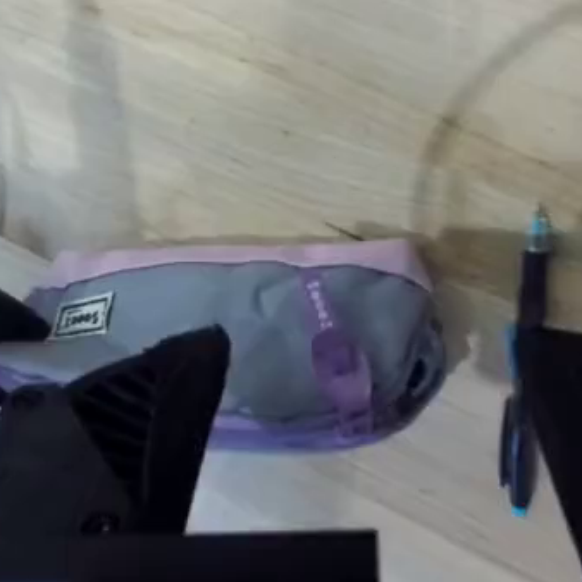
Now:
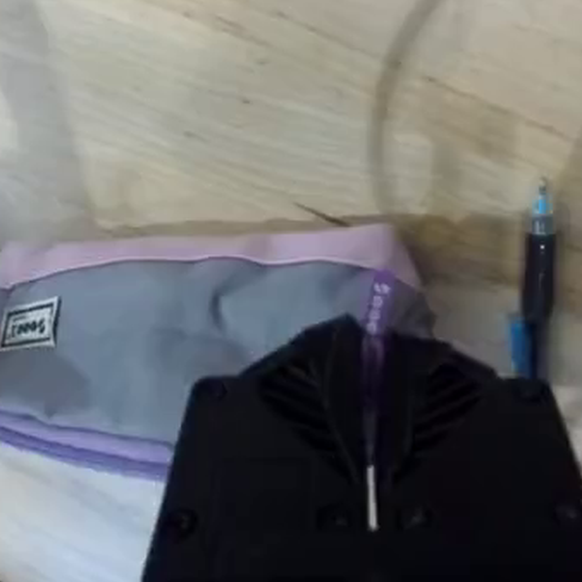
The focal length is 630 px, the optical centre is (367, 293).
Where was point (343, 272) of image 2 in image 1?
[370, 276]
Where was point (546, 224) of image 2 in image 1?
[540, 244]
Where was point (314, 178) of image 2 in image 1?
[341, 200]
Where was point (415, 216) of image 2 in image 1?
[425, 233]
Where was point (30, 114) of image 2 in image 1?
[93, 139]
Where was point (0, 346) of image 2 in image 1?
[54, 336]
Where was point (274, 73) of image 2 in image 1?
[312, 110]
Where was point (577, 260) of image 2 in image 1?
[566, 277]
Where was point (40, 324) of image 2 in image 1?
[94, 316]
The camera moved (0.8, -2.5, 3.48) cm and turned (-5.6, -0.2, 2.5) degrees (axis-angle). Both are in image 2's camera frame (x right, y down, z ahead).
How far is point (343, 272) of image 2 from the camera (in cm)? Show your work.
In image 1: (370, 276)
Lens distortion: small
With the camera's turn undone = (370, 276) rotated by (5.6, 0.2, -2.5) degrees = (370, 214)
Shift in y = 214 - 272 = -58 px
Pixels from centre = 214 - 293 = -79 px
Depth = (focal length * move down - pixels from centre * move ahead) / shift = (630 * (-2.5) - (-79) * 3.48) / (-58) = (-1575 - (-274.92)) / (-58) = -1300.08 / (-58) = 22.4 cm
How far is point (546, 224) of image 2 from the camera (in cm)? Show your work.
In image 1: (540, 244)
Lens distortion: small
With the camera's turn undone = (540, 244) rotated by (5.6, 0.2, -2.5) degrees = (541, 174)
Shift in y = 174 - 224 = -50 px
Pixels from centre = 174 - 293 = -119 px
Depth = (focal length * move down - pixels from centre * move ahead) / shift = (630 * (-2.5) - (-119) * 3.48) / (-50) = (-1575 - (-414.12)) / (-50) = -1160.88 / (-50) = 23.2 cm
